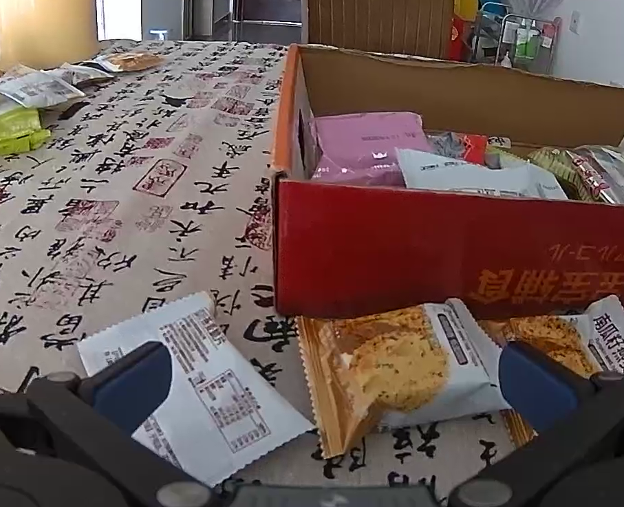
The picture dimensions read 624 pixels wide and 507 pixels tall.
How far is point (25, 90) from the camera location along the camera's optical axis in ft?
1.203

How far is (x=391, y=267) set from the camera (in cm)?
20.7

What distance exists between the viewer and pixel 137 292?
0.232 m

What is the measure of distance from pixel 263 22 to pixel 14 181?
4.384 m

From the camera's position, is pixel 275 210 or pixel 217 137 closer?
pixel 275 210

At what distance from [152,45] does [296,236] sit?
56.4cm

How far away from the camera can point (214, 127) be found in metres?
0.398

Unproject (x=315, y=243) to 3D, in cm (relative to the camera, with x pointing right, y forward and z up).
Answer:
(0.1, 19.9, 0.4)

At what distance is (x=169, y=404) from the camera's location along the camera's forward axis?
6.71 inches

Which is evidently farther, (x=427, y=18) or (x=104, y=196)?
(x=427, y=18)

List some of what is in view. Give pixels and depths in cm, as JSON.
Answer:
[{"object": "cracker pack", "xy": [402, 375], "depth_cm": 17.0}, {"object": "box", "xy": [519, 254], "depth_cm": 20.2}]

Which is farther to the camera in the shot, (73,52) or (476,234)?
(73,52)

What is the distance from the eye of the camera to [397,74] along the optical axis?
1.229 ft

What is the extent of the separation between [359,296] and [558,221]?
89mm

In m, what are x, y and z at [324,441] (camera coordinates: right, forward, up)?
(0.004, 0.167, -0.064)

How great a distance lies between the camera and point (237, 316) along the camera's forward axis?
0.739 ft

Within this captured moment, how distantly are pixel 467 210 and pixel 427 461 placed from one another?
9.4cm

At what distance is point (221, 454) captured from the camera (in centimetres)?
16.1
